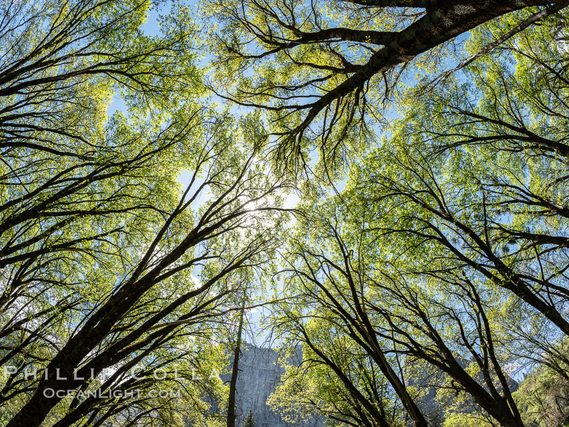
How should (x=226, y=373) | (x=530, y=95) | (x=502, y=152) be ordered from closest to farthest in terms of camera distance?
(x=530, y=95), (x=502, y=152), (x=226, y=373)

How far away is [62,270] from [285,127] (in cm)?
784

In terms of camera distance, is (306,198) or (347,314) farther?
(306,198)

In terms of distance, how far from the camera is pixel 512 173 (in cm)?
851

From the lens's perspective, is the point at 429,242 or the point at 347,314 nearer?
the point at 347,314

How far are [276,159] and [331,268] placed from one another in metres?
5.05

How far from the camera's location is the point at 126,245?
385 inches

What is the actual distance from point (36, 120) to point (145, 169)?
142 inches

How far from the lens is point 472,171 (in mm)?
8841

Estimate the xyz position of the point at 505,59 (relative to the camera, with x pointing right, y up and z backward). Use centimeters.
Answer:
(626, 435, -814)

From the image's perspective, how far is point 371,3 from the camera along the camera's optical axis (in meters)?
4.51

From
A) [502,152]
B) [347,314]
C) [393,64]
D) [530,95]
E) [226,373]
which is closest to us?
[347,314]

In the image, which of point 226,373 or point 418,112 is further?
point 226,373

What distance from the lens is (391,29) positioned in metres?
8.03

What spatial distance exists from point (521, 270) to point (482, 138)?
467cm

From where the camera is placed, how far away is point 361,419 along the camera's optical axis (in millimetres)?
6867

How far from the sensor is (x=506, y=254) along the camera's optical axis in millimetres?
8061

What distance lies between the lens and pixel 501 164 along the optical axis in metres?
9.35

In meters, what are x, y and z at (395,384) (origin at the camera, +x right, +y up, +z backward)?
(1.16, -1.77, -3.03)

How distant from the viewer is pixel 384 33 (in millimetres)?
4638

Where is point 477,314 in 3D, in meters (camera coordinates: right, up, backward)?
(5.03, -2.63, -7.52)

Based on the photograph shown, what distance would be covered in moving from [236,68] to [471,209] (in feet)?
26.0

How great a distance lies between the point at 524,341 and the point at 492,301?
9824 millimetres
